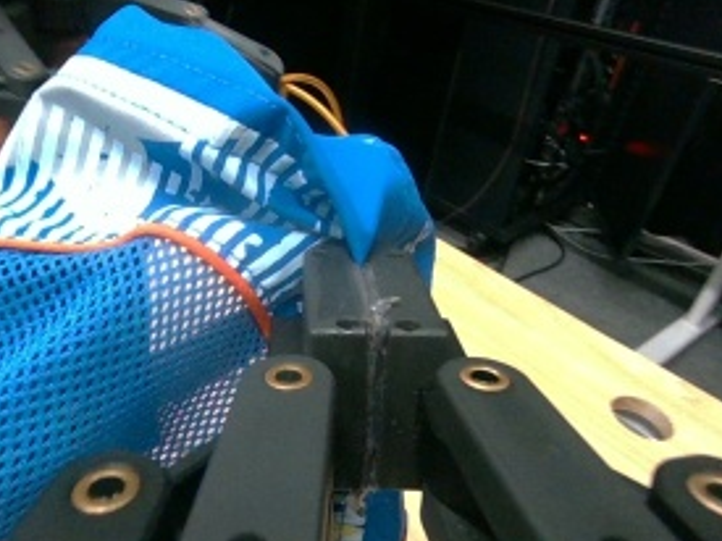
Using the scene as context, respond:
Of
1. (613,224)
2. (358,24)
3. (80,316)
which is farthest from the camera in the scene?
(613,224)

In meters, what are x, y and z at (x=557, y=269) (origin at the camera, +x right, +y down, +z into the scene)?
(0.637, -0.006, 1.951)

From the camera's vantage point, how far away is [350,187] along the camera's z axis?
0.116 metres

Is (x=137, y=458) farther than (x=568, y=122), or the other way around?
(x=568, y=122)

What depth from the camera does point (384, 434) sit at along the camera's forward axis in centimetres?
8.6

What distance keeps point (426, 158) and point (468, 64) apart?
12.21 inches

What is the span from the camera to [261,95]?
0.122m

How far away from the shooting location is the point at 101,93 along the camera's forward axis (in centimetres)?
9.6

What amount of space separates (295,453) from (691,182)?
84.07 inches

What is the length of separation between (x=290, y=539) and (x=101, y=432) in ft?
0.170

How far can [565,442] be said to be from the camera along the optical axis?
0.213 ft

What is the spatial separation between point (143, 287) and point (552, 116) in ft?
6.790

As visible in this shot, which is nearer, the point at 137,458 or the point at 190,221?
the point at 137,458

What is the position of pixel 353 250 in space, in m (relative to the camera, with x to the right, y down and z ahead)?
(-0.002, -0.004, 0.110)

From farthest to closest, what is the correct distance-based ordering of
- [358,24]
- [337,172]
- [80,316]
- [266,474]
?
[358,24] > [337,172] > [80,316] > [266,474]

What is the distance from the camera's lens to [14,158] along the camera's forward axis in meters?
0.097

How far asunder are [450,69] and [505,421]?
1.628m

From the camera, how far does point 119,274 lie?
8.9 centimetres

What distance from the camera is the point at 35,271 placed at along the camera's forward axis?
3.36 inches

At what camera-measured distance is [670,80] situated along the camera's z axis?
166.7 centimetres

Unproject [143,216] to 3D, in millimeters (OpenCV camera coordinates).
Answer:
(-39, -10, 97)

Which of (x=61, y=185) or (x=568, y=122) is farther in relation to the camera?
(x=568, y=122)

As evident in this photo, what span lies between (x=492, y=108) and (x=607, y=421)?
1.211 m
